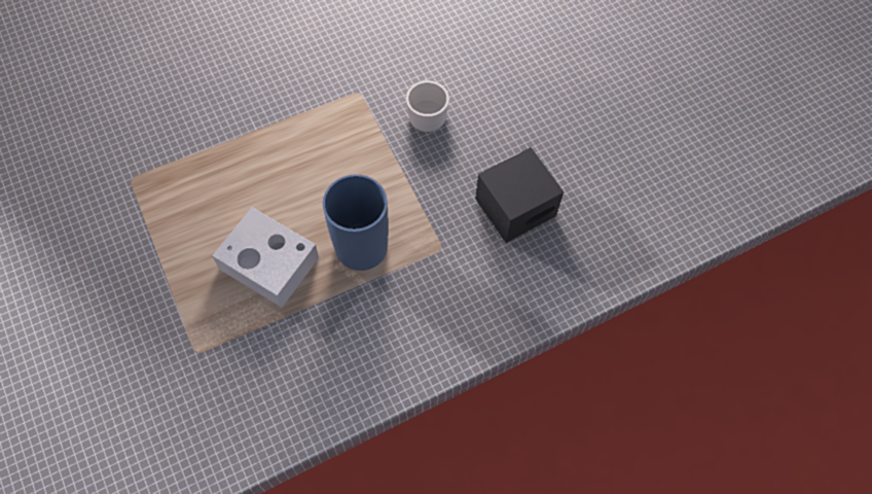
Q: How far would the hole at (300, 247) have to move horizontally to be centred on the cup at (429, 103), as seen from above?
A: ~218 millimeters.
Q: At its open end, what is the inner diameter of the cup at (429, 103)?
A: ~42 millimeters.
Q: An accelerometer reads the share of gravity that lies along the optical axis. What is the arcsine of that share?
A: ~64 deg.
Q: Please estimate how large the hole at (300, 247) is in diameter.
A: ~9 millimeters.
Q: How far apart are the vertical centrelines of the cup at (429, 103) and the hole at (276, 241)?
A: ~229 millimeters.
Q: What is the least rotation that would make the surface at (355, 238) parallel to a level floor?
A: ~89 deg.
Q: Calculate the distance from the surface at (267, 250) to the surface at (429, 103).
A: ~255 millimeters.
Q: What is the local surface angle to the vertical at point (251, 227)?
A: ~90 deg.
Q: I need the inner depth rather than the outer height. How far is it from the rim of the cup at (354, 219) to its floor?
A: ~92 millimeters.
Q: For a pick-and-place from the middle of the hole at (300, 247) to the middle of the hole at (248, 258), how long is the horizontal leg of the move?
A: ~52 millimeters.
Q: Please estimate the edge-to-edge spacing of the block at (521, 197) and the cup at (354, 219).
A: ~102 millimeters.
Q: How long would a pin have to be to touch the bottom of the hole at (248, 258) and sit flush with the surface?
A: ~14 millimeters.
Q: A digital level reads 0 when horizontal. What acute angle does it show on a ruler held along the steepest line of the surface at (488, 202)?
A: ~90 deg.
